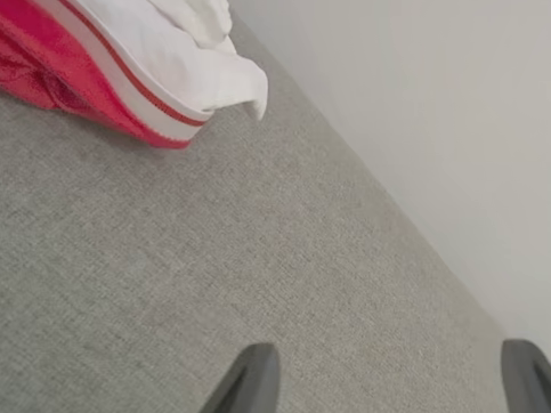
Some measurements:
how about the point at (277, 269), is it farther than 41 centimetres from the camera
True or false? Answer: False
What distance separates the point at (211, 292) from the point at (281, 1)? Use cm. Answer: Somewhere around 37.8 centimetres.
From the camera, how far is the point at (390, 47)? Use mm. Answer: The camera is 524 millimetres from the point at (390, 47).
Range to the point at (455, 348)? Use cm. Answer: I'd say 31.3 centimetres.
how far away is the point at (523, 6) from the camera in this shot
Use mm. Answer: Somewhere near 468 millimetres.
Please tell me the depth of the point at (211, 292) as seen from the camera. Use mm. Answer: Approximately 228 millimetres.
